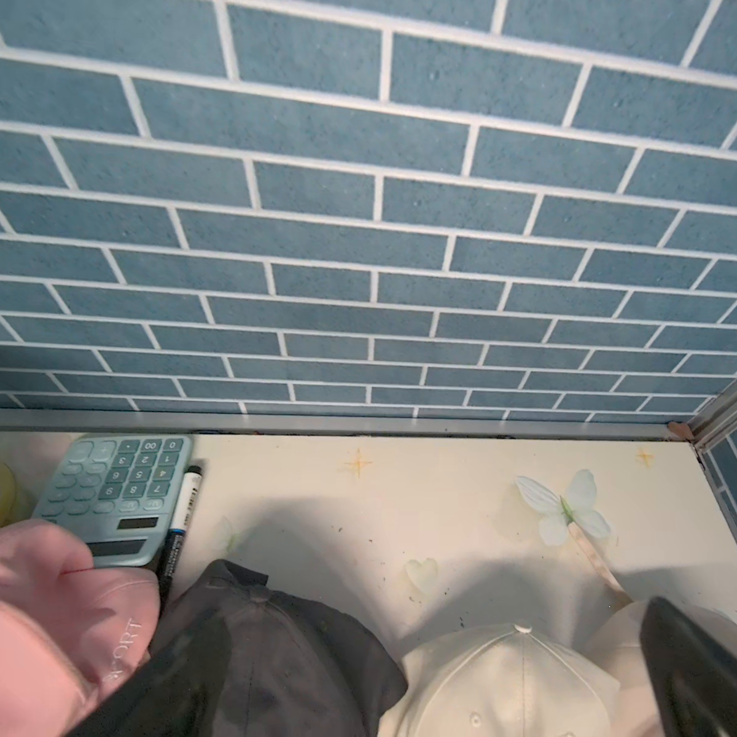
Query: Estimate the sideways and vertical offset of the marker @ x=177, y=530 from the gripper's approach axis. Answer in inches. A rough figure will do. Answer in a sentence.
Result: Aligning the claw with the marker @ x=177, y=530 in the gripper's frame takes 10 in left and 9 in down.
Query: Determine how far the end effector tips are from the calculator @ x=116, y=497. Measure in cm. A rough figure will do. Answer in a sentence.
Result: From the end effector fingertips to the calculator @ x=116, y=497 it is 44 cm.
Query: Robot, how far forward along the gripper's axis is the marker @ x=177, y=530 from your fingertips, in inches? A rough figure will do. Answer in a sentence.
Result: The approach depth from the fingertips to the marker @ x=177, y=530 is about 9 in.
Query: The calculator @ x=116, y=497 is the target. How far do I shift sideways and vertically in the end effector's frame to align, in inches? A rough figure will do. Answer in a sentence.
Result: The in-plane displacement from the gripper axis to the calculator @ x=116, y=497 amounts to 12 in left and 7 in down.
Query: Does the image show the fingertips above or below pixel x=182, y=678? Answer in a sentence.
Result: In the image, the fingertips are above pixel x=182, y=678.
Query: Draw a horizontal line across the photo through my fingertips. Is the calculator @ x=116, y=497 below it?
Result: No.
